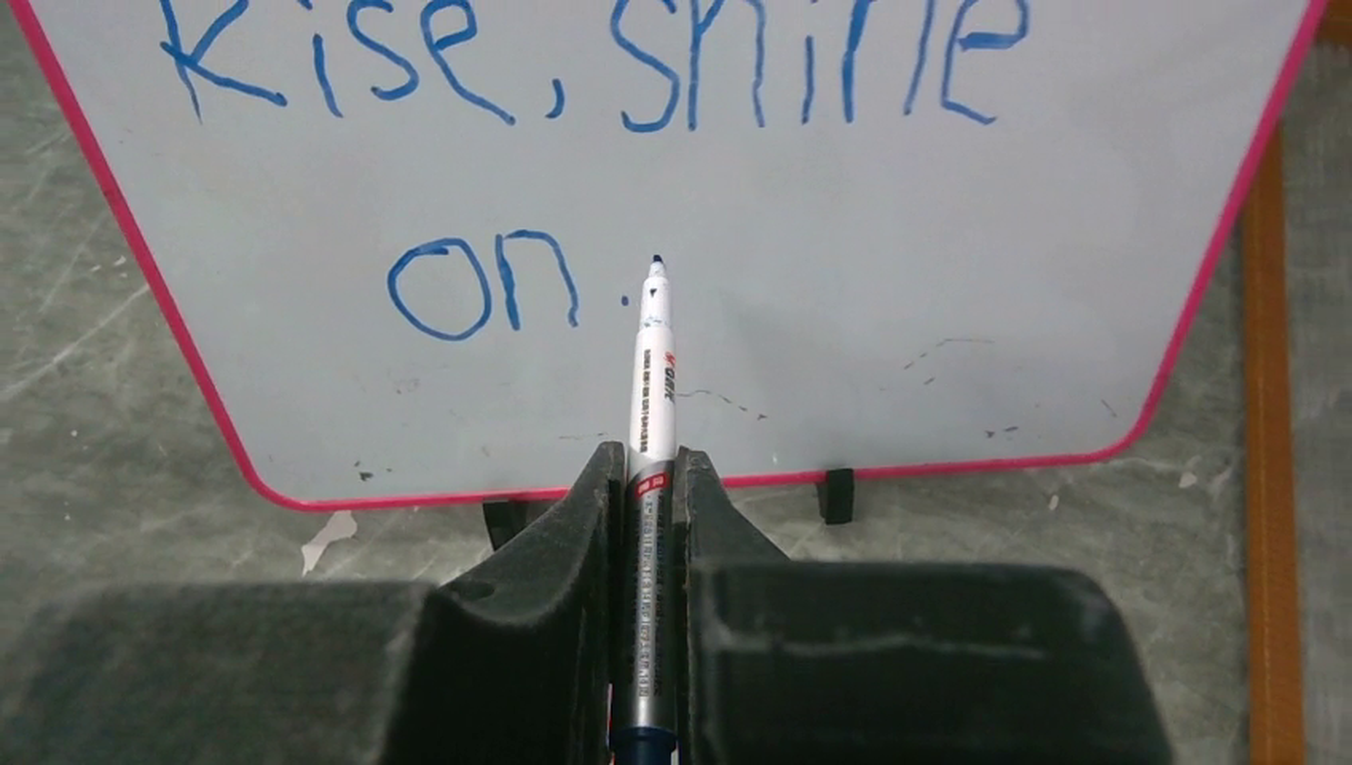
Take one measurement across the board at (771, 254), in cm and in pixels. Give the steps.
Physical size ~ 41.6 cm
Edges: (136, 254), (1217, 254)
Size in the image = 1217 - 136 = 1081 px
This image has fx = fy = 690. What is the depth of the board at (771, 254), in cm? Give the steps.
Depth = focal length * physical size / size in the image = 690 * 41.6 / 1081 = 26.6 cm
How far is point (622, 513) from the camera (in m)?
0.13
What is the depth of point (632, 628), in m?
0.11
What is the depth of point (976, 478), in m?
0.36
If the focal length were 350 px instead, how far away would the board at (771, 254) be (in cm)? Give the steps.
Depth = focal length * physical size / size in the image = 350 * 41.6 / 1081 = 13.5 cm
